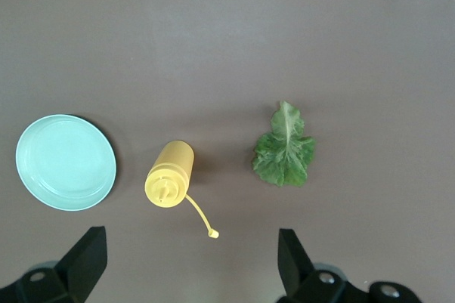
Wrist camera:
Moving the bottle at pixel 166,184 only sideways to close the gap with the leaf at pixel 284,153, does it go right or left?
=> Right
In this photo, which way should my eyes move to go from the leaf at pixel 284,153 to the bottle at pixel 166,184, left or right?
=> Left
